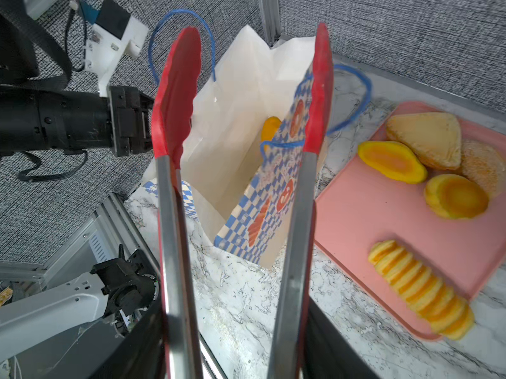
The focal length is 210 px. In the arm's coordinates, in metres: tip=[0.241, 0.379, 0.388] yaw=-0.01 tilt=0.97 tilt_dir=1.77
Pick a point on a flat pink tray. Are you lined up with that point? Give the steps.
Flat pink tray: at (367, 213)
Going straight down, the gripper lands at: (288, 299)
Gap right in the image ≈ 0.175 m
Gap up in the image ≈ 0.142 m
Image right, in the arm's axes = (cos(yaw), sin(yaw)) = (cos(-0.01), sin(-0.01)) = (1.000, -0.010)
Image up, in the arm's axes = (-sin(yaw), cos(yaw)) = (0.010, 1.000)
Move = gap right × image right + gap up × image up = 0.175 × (1.000, -0.010) + 0.142 × (0.010, 1.000) = (0.176, 0.140) m
Target = tip + move = (0.241, 0.379) + (0.176, 0.140) = (0.417, 0.519) m
Length of the move = √(0.176² + 0.140²) = 0.225 m
Lined up (within 0.02 m)? 0.225 ≥ 0.02, so no
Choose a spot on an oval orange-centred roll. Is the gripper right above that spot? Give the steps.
Oval orange-centred roll: at (391, 162)
Going straight down, the gripper lands at: (288, 299)
Gap right in the image ≈ 0.228 m
Gap up in the image ≈ 0.218 m
Image right, in the arm's axes = (cos(yaw), sin(yaw)) = (cos(-0.01), sin(-0.01)) = (1.000, -0.010)
Image up, in the arm's axes = (-sin(yaw), cos(yaw)) = (0.010, 1.000)
Move = gap right × image right + gap up × image up = 0.228 × (1.000, -0.010) + 0.218 × (0.010, 1.000) = (0.230, 0.216) m
Target = tip + move = (0.241, 0.379) + (0.230, 0.216) = (0.471, 0.595) m
Length of the move = √(0.230² + 0.216²) = 0.316 m
Lined up (within 0.02 m)? 0.316 ≥ 0.02, so no
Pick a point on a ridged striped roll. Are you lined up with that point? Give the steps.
Ridged striped roll: at (419, 288)
Going straight down, the gripper lands at: (288, 299)
Gap right in the image ≈ 0.204 m
Gap up in the image ≈ 0.012 m
Image right, in the arm's axes = (cos(yaw), sin(yaw)) = (cos(-0.01), sin(-0.01)) = (1.000, -0.010)
Image up, in the arm's axes = (-sin(yaw), cos(yaw)) = (0.010, 1.000)
Move = gap right × image right + gap up × image up = 0.204 × (1.000, -0.010) + 0.012 × (0.010, 1.000) = (0.204, 0.010) m
Target = tip + move = (0.241, 0.379) + (0.204, 0.010) = (0.445, 0.389) m
Length of the move = √(0.204² + 0.010²) = 0.204 m
Lined up (within 0.02 m)? 0.204 ≥ 0.02, so no
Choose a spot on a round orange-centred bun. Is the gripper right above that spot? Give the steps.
Round orange-centred bun: at (456, 196)
Going straight down, the gripper lands at: (288, 299)
Gap right in the image ≈ 0.292 m
Gap up in the image ≈ 0.138 m
Image right, in the arm's axes = (cos(yaw), sin(yaw)) = (cos(-0.01), sin(-0.01)) = (1.000, -0.010)
Image up, in the arm's axes = (-sin(yaw), cos(yaw)) = (0.010, 1.000)
Move = gap right × image right + gap up × image up = 0.292 × (1.000, -0.010) + 0.138 × (0.010, 1.000) = (0.293, 0.135) m
Target = tip + move = (0.241, 0.379) + (0.293, 0.135) = (0.534, 0.514) m
Length of the move = √(0.293² + 0.135²) = 0.323 m
Lined up (within 0.02 m)? 0.323 ≥ 0.02, so no
